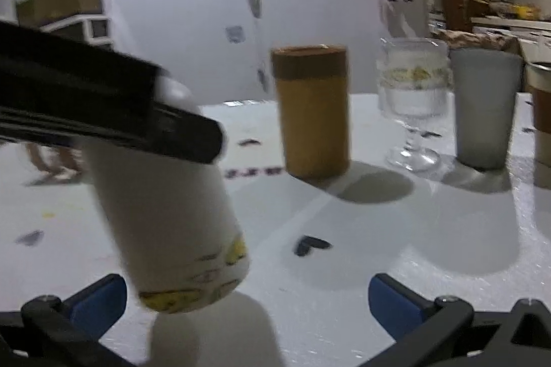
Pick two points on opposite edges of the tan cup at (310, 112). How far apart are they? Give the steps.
True size ≈ 6.4 cm
Opposite edges: (279, 114), (348, 110)
Size in pixels = √((348 - 279)² + (114 - 110)²) = 69 px
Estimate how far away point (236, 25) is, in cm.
120.4
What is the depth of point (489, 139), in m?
0.31
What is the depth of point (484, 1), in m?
2.47
